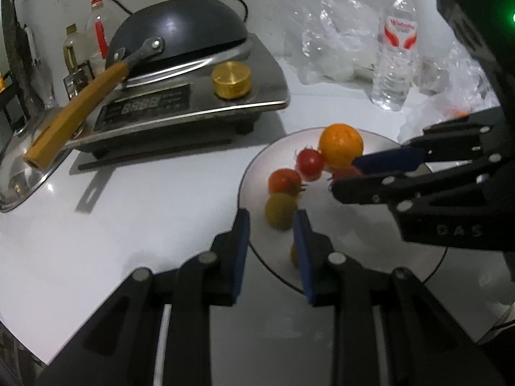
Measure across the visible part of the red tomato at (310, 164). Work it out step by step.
Physical span ≈ 3.0 cm
Endpoints: (301, 150), (319, 178)
Span in pixels = sqrt((319 - 301)^2 + (178 - 150)^2) = 33 px
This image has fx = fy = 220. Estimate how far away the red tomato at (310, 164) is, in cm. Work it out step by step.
Depth = focal length * physical span / span in pixels = 220 * 3.0 / 33 = 20.0 cm
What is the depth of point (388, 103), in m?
0.319
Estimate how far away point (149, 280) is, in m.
0.063
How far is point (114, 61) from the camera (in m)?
0.264
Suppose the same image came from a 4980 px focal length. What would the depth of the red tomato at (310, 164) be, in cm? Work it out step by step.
Depth = focal length * physical span / span in pixels = 4980 * 3.0 / 33 = 452.7 cm
